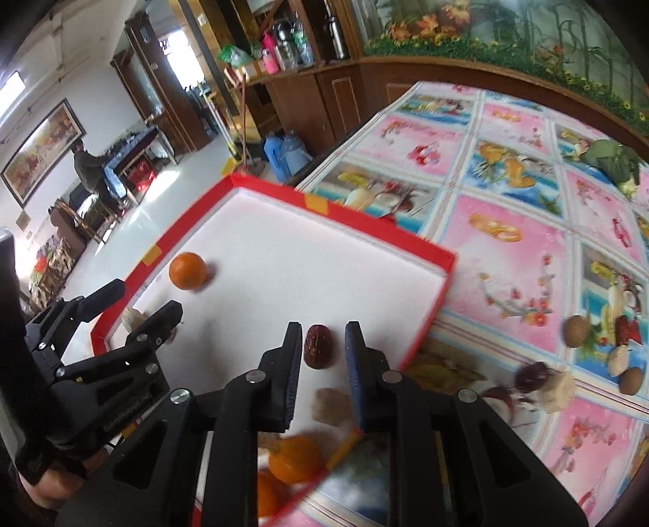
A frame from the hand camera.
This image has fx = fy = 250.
- am i right that the surface at [144, 167] is further from camera than the surface at [247, 112]
Return a boolean.
- True
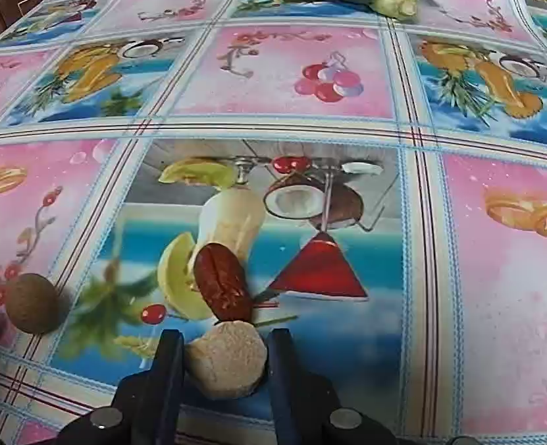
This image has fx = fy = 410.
- am i right that the surface at [131, 83] is further from camera than the surface at [403, 95]
Return a boolean.
- True
